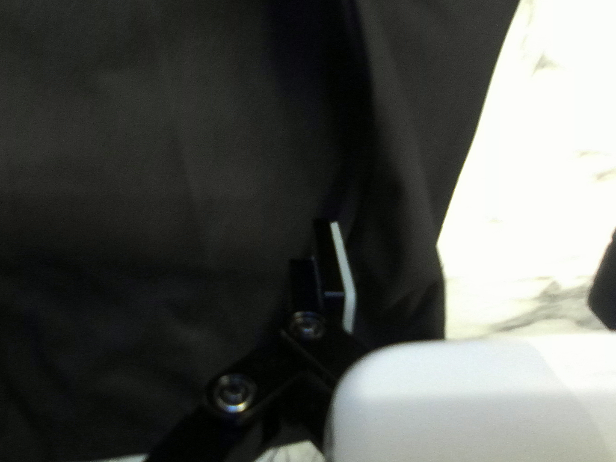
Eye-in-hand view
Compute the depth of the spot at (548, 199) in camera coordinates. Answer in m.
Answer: 0.278 m
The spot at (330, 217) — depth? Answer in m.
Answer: 0.241 m
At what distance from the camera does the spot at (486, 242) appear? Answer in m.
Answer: 0.282 m
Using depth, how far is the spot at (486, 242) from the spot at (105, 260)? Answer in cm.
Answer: 21.3 cm
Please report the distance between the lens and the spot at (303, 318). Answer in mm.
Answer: 105 mm
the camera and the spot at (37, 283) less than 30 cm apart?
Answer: yes
